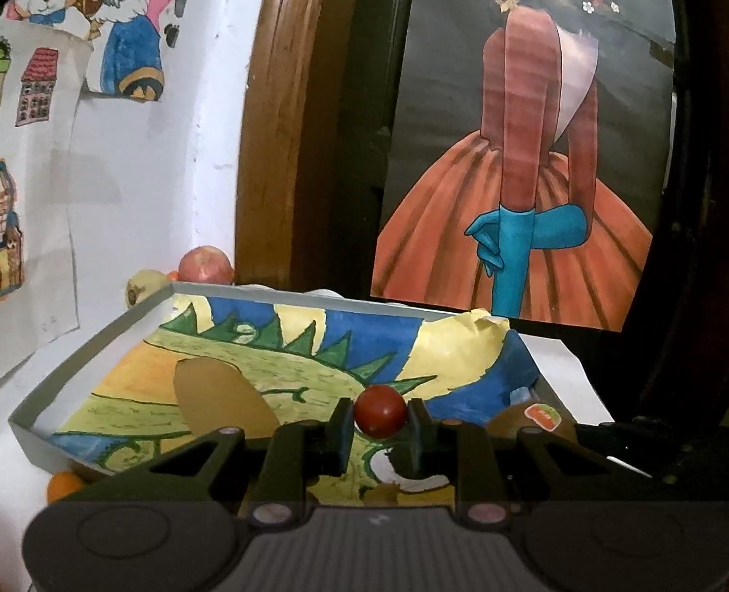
Operator: Is it the surface at 463,137 or the pale yellow fruit at 142,284 that's closer to the camera?
Robot: The pale yellow fruit at 142,284
Operator: Work out how far the pale yellow fruit at 142,284 is from the shallow white tray at 88,351. Answer in centimeters. Spell it out.
Robot: Twelve centimetres
Operator: Is the red apple at 206,264 further back in the scene than the small red cherry tomato at 379,410? Write 1 for yes and 0 for no.
Robot: 1
Operator: The shallow white tray at 88,351 or the surface at 142,51: which one is nearer the camera?
Robot: The shallow white tray at 88,351
